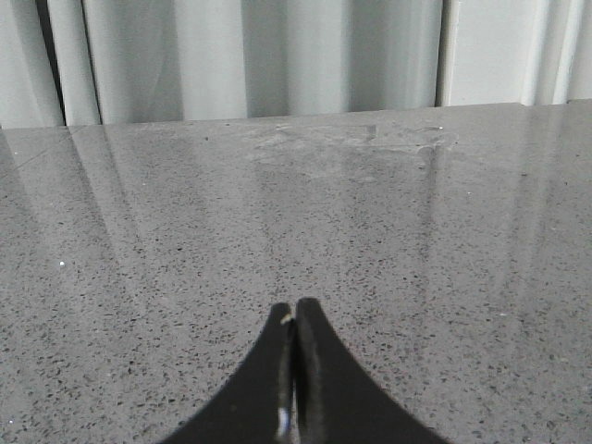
How far is it from point (107, 296) over to point (193, 307)?
A) 0.032 m B) 0.059 m C) 0.017 m
-> B
Distance between point (154, 111) and point (528, 260) please
A) 2.176 m B) 1.138 m C) 0.595 m
-> C
What is the depth value of point (200, 274)?
A) 1.275 m B) 0.626 m C) 2.596 m D) 0.307 m
-> D
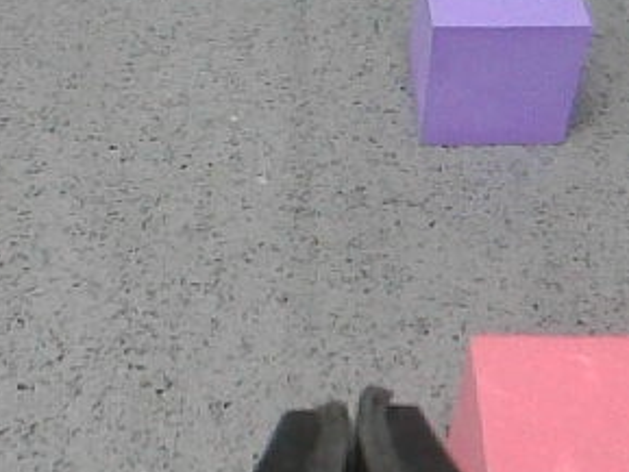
How far is it from point (595, 420) over to point (619, 457)?
A) 0.012 m B) 0.024 m
-> A
Distance between point (144, 3) and point (408, 468) please
A) 0.438 m B) 0.899 m
-> A
What is the depth value of point (144, 3)?
A) 1.002 m B) 0.259 m C) 0.509 m D) 0.131 m
-> C
